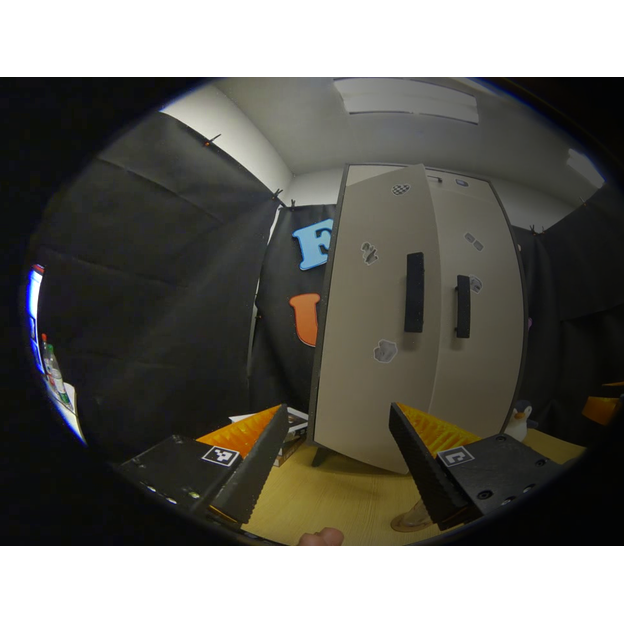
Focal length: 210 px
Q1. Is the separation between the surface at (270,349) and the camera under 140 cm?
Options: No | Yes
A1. Yes

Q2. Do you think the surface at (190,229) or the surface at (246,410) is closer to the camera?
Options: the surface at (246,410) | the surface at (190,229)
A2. the surface at (190,229)

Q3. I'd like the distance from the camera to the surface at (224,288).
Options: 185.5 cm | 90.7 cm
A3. 90.7 cm

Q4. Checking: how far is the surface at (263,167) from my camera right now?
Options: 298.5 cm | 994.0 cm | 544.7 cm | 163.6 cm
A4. 163.6 cm

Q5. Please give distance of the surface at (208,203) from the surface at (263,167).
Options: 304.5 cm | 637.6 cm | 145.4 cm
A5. 145.4 cm

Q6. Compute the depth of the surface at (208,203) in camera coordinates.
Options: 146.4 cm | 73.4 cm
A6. 73.4 cm

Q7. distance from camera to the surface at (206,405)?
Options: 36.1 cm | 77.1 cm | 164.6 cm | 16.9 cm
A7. 77.1 cm

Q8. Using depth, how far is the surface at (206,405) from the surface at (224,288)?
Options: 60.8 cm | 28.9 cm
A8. 60.8 cm

